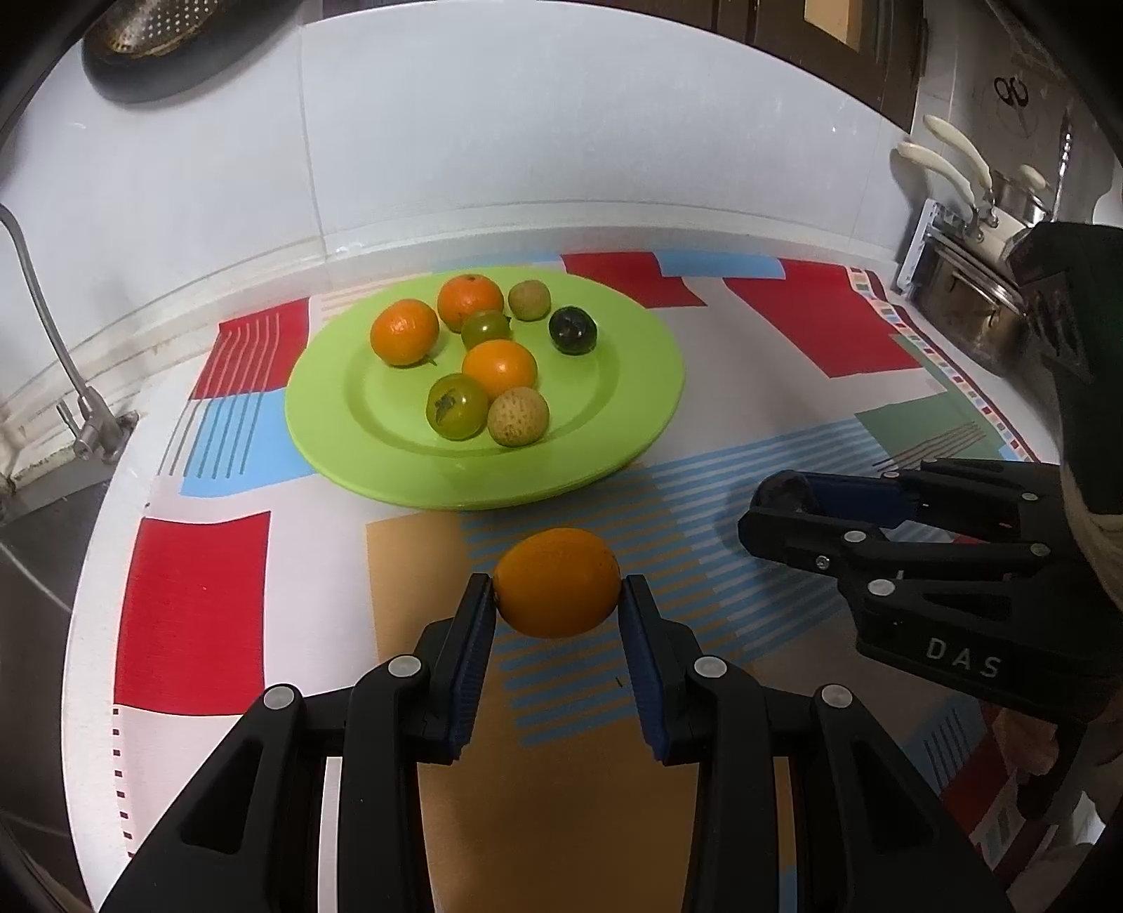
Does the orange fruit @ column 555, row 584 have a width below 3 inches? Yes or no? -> Yes.
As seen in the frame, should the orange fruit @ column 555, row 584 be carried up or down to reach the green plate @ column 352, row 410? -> Up.
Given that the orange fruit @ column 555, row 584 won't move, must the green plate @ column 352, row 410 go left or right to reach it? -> Right.
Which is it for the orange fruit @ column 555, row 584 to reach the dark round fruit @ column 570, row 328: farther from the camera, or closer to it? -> Farther.
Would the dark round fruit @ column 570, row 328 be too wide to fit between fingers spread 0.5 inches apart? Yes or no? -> Yes.
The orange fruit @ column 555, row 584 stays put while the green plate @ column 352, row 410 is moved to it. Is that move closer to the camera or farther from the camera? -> Closer.
